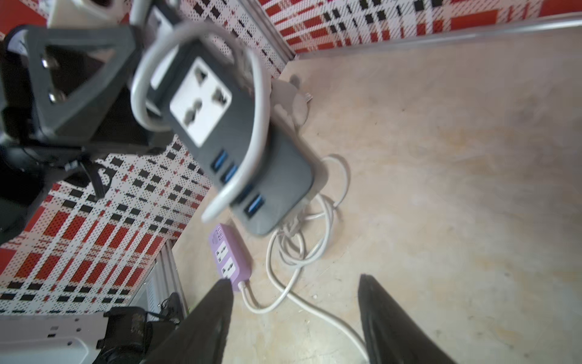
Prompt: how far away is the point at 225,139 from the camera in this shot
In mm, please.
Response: 112 millimeters

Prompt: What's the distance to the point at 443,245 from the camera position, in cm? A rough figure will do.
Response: 25 centimeters

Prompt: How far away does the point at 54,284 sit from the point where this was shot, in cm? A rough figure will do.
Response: 57 centimeters

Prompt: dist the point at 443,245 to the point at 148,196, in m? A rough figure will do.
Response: 0.74 meters

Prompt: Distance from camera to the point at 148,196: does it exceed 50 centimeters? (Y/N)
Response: Y

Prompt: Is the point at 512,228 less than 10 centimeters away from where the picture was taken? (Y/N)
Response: N

